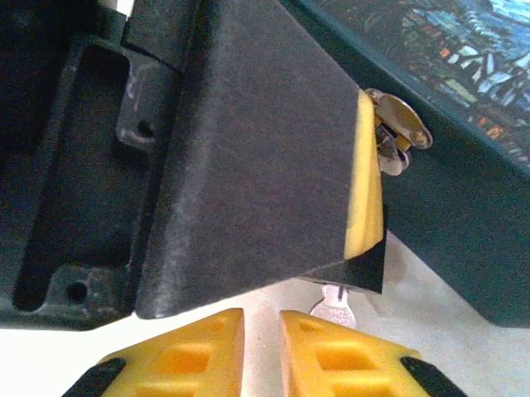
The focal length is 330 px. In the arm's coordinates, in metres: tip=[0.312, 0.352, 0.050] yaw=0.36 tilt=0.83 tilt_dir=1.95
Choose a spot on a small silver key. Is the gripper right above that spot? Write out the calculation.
Small silver key: pixel (341, 316)
Where the gripper would land: (268, 326)
Offset right in the picture ≈ 0.027 m
Offset up in the picture ≈ 0.003 m
Picture right, in the arm's axes = (cos(yaw), sin(yaw)) = (cos(0.36), sin(0.36)) = (0.936, 0.352)
Picture up, in the arm's axes = (-sin(yaw), cos(yaw)) = (-0.352, 0.936)
Move = offset right · picture right + offset up · picture up = 0.027 · (0.936, 0.352) + 0.003 · (-0.352, 0.936) = (0.024, 0.012) m
Goal = tip + move = (0.312, 0.352) + (0.024, 0.012) = (0.336, 0.364) m
Distance to move = √(0.024² + 0.012²) = 0.027 m
Lined up (within 0.02 m)? 0.027 ≥ 0.02, so no
